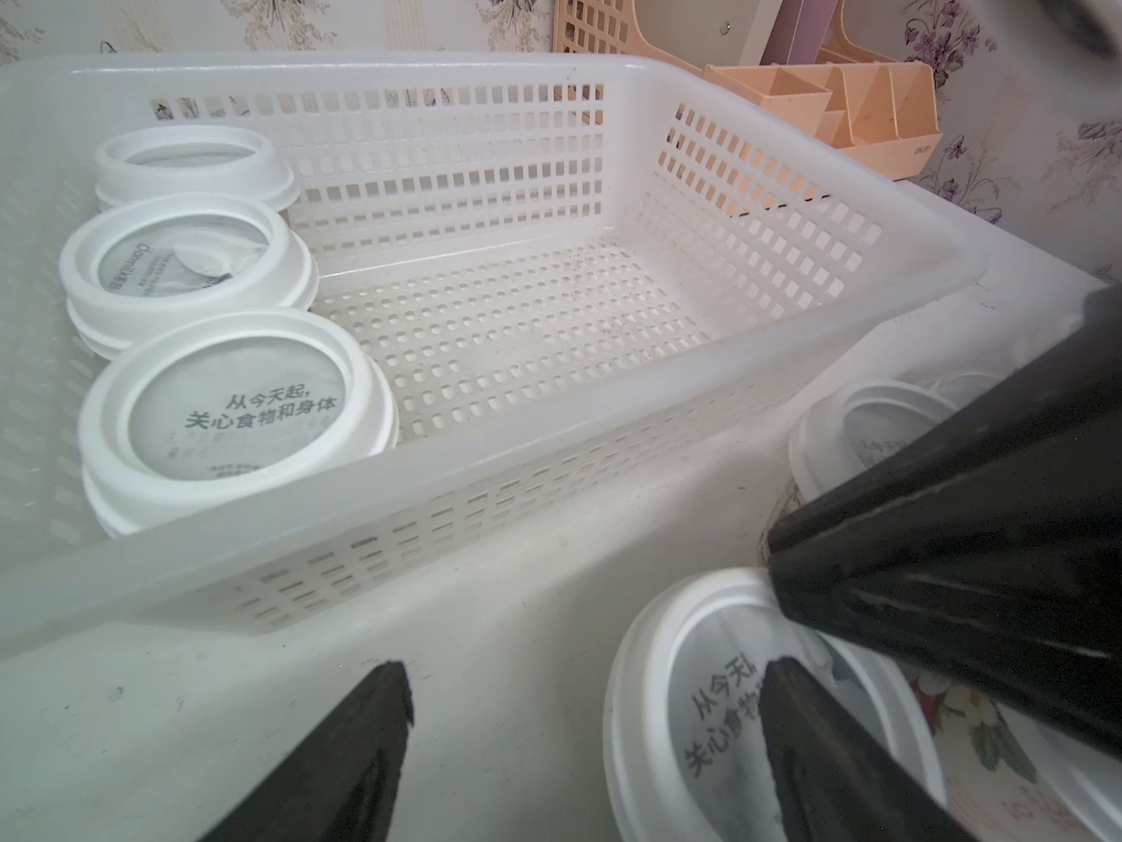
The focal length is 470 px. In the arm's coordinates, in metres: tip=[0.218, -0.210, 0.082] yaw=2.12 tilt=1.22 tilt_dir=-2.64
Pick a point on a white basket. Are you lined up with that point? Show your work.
White basket: pixel (562, 220)
Spot straight below the gripper: (558, 757)
Gap right in the image ≈ -0.013 m
Gap up in the image ≈ 0.291 m
Image right, in the arm's axes = (cos(yaw), sin(yaw)) = (cos(2.12), sin(2.12)) = (-0.522, 0.853)
Image up, in the arm's axes = (-sin(yaw), cos(yaw)) = (-0.853, -0.522)
Move = gap right · image right + gap up · image up = -0.013 · (-0.522, 0.853) + 0.291 · (-0.853, -0.522) = (-0.241, -0.163) m
Goal = tip + move = (0.218, -0.210) + (-0.241, -0.163) = (-0.023, -0.373) m
Length of the move = √((-0.241)² + (-0.163)²) = 0.291 m
Lined up (within 0.02 m)? 0.291 ≥ 0.02, so no
